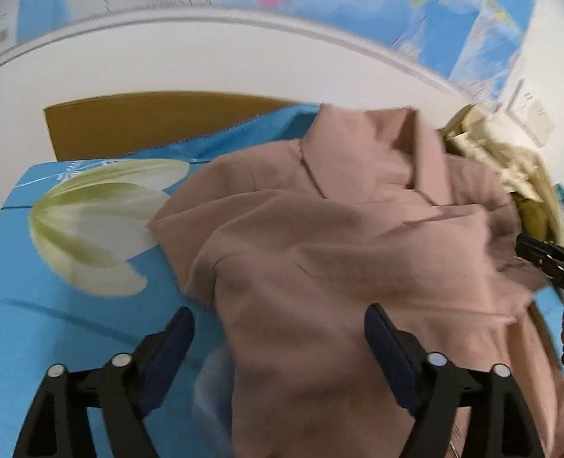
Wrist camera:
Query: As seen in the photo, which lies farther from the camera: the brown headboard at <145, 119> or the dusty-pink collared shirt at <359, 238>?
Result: The brown headboard, by depth.
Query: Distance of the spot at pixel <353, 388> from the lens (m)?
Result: Maybe 0.094 m.
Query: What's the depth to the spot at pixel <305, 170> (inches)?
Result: 9.1 in, roughly.
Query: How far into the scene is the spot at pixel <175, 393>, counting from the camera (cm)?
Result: Roughly 11.6 cm from the viewpoint.
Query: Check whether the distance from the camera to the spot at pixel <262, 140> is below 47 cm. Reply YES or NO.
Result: YES
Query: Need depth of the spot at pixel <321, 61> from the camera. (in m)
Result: The camera is 0.263 m from the spot at pixel <321, 61>.
